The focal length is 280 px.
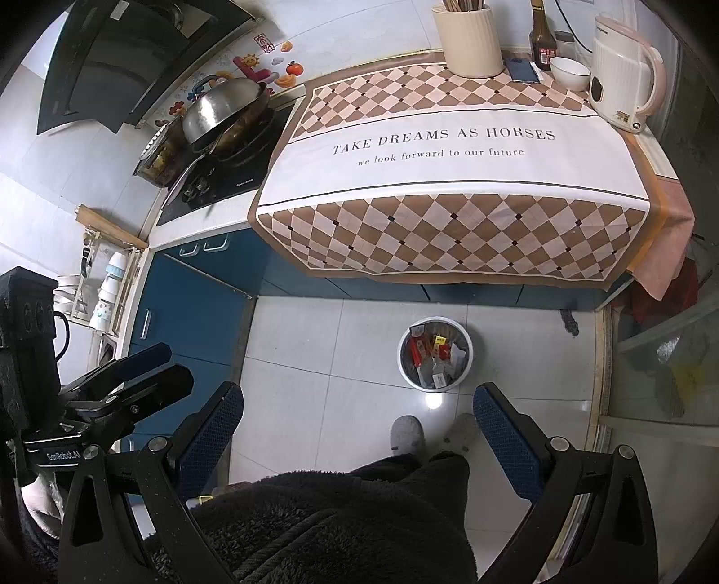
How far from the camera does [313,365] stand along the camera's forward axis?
4.388 ft

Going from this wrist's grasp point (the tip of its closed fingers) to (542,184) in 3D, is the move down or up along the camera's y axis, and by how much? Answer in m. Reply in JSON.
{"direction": "up", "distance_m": 0.236}

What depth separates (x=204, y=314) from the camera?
124.9cm

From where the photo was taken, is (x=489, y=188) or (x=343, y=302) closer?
(x=489, y=188)

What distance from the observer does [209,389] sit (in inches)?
50.39

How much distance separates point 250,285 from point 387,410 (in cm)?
90.4

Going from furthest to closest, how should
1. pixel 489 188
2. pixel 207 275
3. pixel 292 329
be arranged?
pixel 292 329
pixel 207 275
pixel 489 188

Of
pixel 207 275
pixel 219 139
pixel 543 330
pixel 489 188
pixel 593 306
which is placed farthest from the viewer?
pixel 207 275

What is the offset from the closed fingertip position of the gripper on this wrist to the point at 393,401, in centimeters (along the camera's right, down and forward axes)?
(15.2, 37.0, 100.0)

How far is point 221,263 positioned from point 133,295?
426mm

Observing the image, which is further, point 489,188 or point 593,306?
point 593,306

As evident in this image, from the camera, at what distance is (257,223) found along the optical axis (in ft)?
2.074

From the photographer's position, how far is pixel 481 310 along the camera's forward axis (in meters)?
1.081

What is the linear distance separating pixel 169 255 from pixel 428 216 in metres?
1.097

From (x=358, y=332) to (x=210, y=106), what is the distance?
42.90 inches

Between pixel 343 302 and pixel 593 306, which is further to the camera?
pixel 343 302

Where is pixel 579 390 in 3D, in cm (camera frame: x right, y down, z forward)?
(88.8, 33.8, 81.4)

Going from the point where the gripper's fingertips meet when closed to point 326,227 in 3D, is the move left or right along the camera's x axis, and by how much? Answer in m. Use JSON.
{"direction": "left", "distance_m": 0.069}

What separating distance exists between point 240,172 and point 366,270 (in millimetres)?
496

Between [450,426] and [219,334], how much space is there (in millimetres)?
1208

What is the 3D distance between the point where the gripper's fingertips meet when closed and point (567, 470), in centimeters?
9.9

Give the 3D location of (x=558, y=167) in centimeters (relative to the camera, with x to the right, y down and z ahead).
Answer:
(34.8, -24.0, 34.3)

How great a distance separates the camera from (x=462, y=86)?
1.601 ft

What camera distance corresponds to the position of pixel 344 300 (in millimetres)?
1364

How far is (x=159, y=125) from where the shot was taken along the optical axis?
0.890m

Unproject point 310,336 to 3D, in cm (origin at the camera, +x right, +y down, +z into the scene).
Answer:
(-23.8, 15.7, 139.2)

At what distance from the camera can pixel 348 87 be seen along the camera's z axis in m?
0.669
